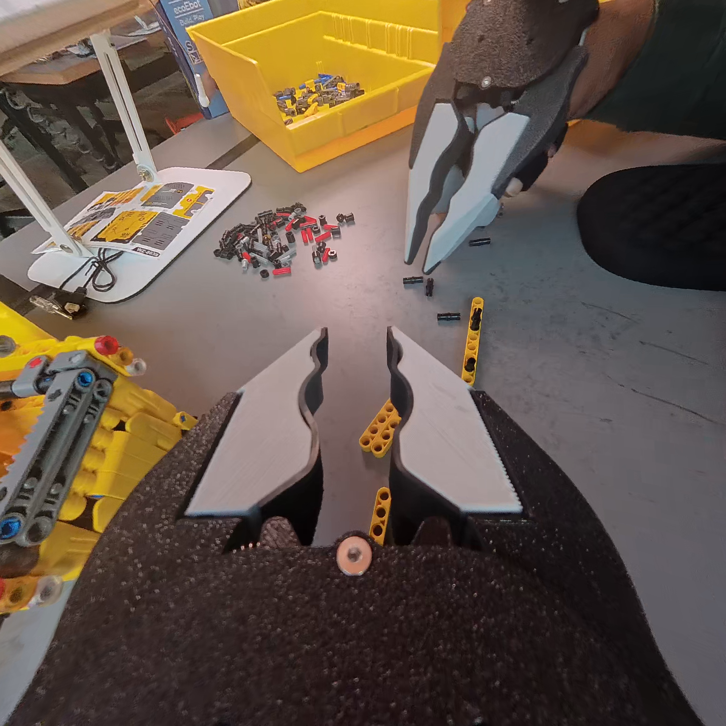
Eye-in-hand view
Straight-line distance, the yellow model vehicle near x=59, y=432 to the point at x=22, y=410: 0.06 m.
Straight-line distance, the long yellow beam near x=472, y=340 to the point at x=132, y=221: 0.37 m.
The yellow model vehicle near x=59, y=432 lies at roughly 0.10 m from the camera.
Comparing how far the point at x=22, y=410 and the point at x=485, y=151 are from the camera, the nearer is the point at x=22, y=410.
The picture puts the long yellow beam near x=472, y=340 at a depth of 0.20 m.
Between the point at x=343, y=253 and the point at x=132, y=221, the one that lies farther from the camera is the point at x=132, y=221.
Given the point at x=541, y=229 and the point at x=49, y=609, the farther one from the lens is the point at x=541, y=229.
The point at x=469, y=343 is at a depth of 0.20 m.
